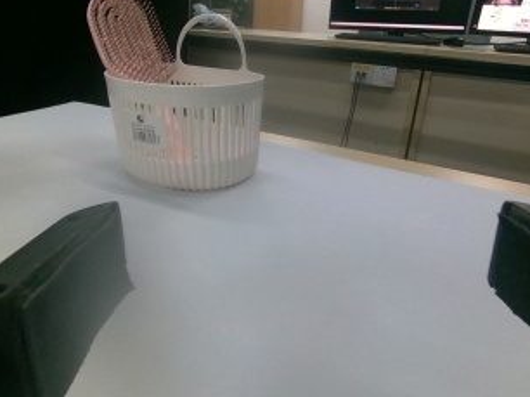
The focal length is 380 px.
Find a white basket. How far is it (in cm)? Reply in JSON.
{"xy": [187, 118], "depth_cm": 32.5}
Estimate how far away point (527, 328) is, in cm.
21.6
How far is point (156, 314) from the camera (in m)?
0.217
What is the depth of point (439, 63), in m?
1.326
